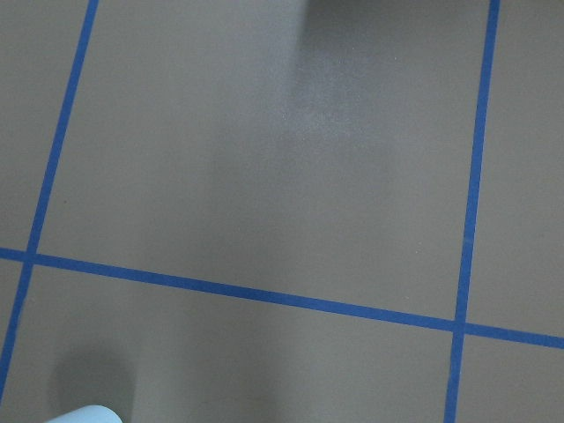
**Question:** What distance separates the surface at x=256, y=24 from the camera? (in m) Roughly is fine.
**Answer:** approx. 0.41 m

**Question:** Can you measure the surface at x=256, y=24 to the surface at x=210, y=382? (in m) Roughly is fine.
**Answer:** approx. 0.35 m

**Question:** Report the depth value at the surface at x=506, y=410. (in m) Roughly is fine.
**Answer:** approx. 0.36 m

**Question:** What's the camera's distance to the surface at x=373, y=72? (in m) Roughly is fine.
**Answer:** approx. 0.40 m

